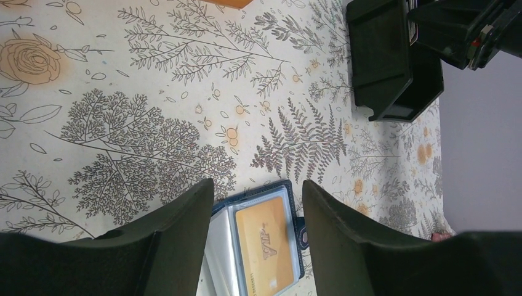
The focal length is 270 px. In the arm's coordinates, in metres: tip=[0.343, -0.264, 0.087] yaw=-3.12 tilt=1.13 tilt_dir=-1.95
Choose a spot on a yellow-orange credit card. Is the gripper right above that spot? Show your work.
Yellow-orange credit card: at (260, 219)
Where the gripper would land: (194, 182)
Offset right in the image: about 0.058 m
Offset up in the image: about -0.032 m
Image right, in the arm's axes = (cos(yaw), sin(yaw)) = (cos(-3.12), sin(-3.12)) = (-1.000, -0.022)
Image up, in the arm's axes = (-sin(yaw), cos(yaw)) = (0.022, -1.000)
Move = offset right * image right + offset up * image up = 0.058 * (-1.000, -0.022) + (-0.032) * (0.022, -1.000) = (-0.059, 0.031) m
Goal = tip + move = (0.343, -0.264) + (-0.059, 0.031) = (0.284, -0.233) m
Distance to move = sqrt((-0.059)^2 + 0.031^2) = 0.067 m
Lined up (within 0.02 m)? 0.067 >= 0.02, so no
